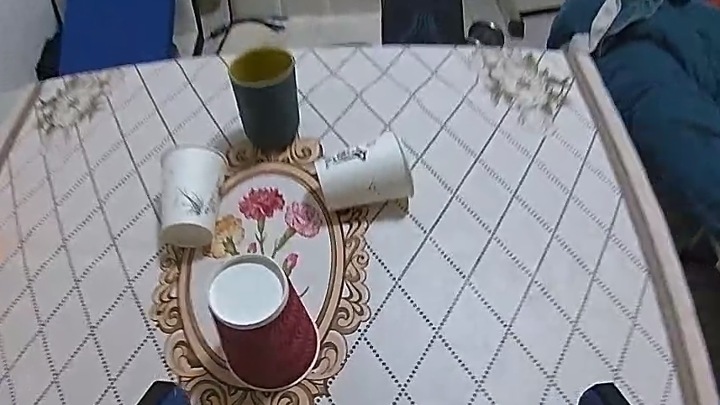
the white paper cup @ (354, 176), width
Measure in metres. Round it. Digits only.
0.06
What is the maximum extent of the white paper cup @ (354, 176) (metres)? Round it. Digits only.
0.09
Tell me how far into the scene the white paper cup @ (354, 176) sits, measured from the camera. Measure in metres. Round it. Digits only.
0.54
